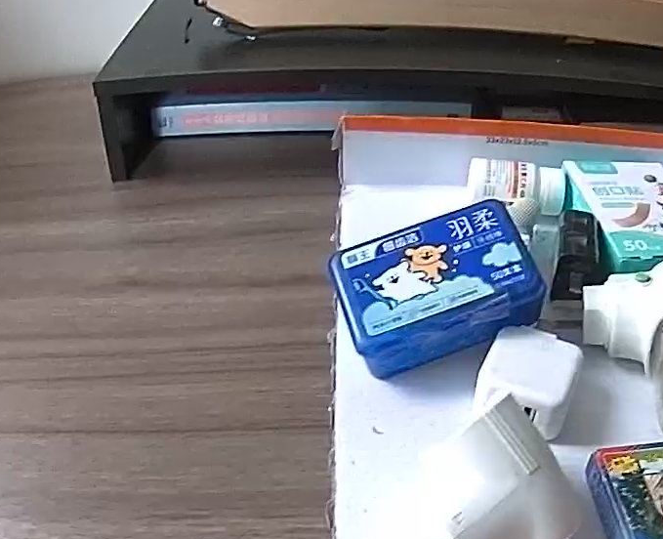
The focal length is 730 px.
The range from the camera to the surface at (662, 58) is four hundred seventy-six millimetres.
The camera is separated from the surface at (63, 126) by five hundred sixty-six millimetres.
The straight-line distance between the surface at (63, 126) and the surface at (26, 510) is three hundred sixty-nine millimetres.
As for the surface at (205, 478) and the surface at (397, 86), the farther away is the surface at (397, 86).
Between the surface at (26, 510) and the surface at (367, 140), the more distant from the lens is the surface at (367, 140).
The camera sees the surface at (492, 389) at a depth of two hundred ninety-six millimetres.
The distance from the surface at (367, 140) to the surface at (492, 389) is two hundred six millimetres.
